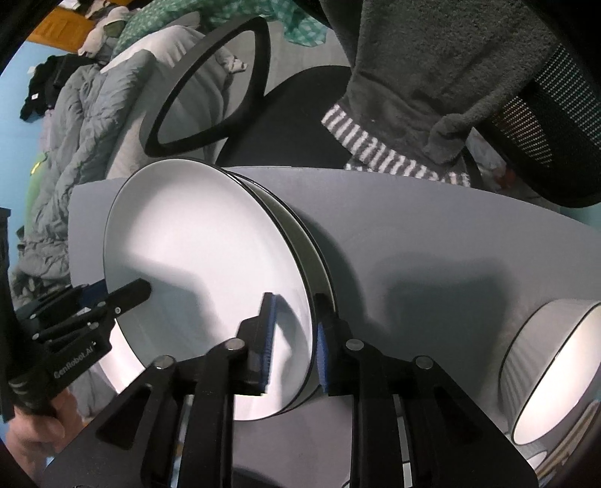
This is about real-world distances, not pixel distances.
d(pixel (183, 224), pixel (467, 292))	18.4 centimeters.
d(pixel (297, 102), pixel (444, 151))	24.4 centimeters.
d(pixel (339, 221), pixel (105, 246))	16.8 centimeters.
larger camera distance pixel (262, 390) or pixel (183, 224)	Pixel (183, 224).
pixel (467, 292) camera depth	10.8 centimeters.
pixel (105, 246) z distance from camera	13.4 centimeters.
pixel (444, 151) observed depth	24.3 centimeters.
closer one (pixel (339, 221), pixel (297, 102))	Pixel (339, 221).
